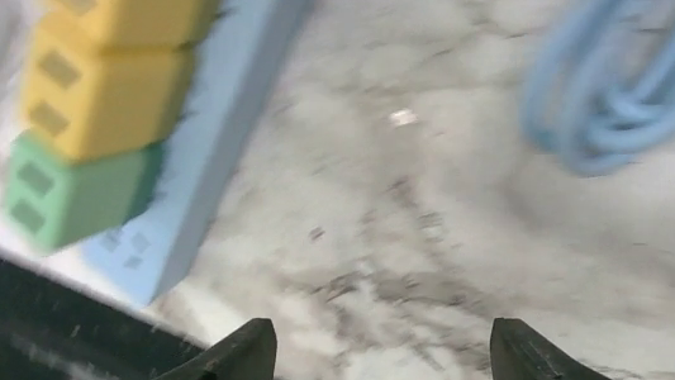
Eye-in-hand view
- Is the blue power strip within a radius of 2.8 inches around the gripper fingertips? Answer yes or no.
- no
